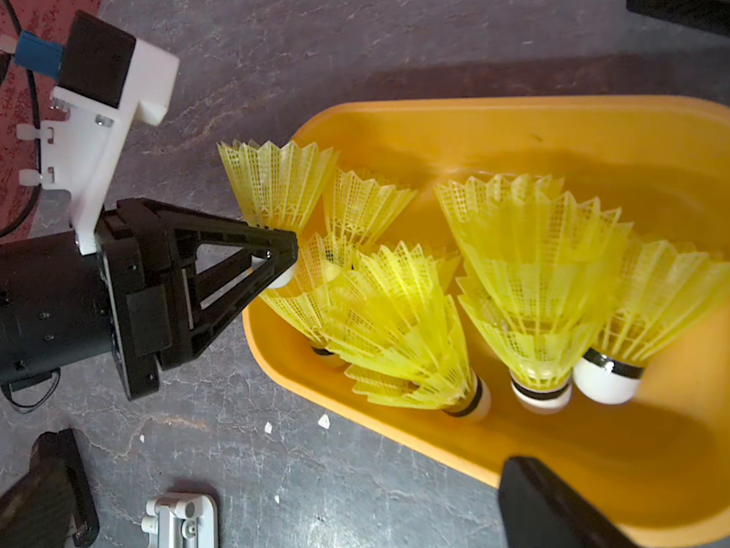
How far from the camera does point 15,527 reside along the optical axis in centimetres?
7.0

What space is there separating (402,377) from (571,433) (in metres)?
0.09

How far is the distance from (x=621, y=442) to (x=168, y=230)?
0.769ft

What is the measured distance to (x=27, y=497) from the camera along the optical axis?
7.5 centimetres

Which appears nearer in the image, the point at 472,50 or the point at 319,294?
the point at 319,294

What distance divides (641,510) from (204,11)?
1.702 ft

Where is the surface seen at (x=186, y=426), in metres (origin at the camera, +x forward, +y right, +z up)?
(0.376, -0.153, -0.120)

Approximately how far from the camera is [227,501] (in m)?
0.35

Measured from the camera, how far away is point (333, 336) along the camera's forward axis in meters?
0.24

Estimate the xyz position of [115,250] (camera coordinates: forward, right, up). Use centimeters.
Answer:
(16.0, -9.6, 0.8)

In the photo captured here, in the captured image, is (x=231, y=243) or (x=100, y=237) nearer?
(x=100, y=237)

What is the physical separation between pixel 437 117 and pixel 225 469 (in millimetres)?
285

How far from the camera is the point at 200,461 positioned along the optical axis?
1.195ft

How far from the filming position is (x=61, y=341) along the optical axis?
172 millimetres

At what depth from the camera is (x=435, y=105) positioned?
249mm

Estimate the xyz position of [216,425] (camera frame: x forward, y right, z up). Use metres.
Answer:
(0.363, -0.123, -0.114)

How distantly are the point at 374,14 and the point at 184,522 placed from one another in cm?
39.7

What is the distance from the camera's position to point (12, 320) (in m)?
0.16

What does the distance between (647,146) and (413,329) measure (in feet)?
0.43

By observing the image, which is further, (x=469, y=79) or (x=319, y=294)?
(x=469, y=79)

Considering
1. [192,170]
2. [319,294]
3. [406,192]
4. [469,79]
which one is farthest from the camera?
[192,170]

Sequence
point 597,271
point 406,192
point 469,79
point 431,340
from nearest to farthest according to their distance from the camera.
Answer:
point 597,271
point 431,340
point 406,192
point 469,79

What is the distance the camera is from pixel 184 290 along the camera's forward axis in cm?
19.3
